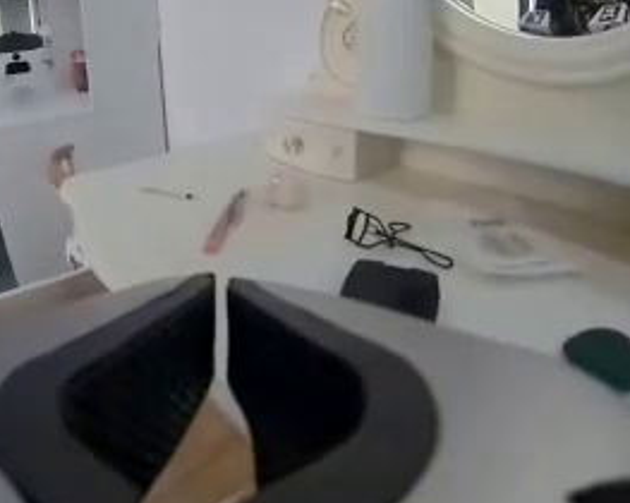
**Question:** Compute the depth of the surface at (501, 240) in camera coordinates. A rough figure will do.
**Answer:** 36 cm.

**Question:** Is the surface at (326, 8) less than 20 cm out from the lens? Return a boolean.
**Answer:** False

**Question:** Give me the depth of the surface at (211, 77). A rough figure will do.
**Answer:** 82 cm.

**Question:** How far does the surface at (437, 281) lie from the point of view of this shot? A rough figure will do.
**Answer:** 29 cm.

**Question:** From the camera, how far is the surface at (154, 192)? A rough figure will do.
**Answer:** 44 cm.

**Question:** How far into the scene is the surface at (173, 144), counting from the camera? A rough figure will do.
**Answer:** 113 cm.

